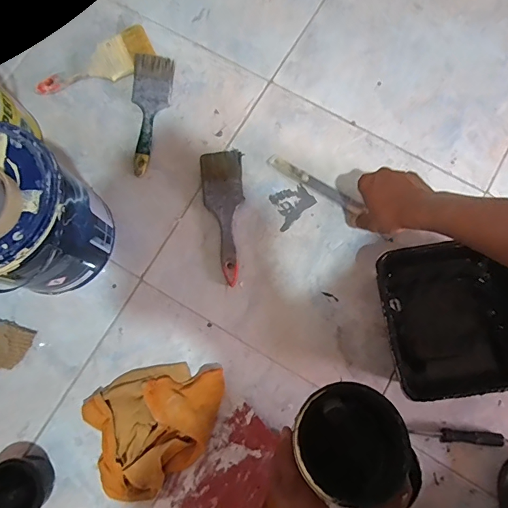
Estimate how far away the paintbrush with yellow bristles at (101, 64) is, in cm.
69.5
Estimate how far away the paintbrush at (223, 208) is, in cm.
63.9
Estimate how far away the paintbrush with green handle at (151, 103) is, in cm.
67.8
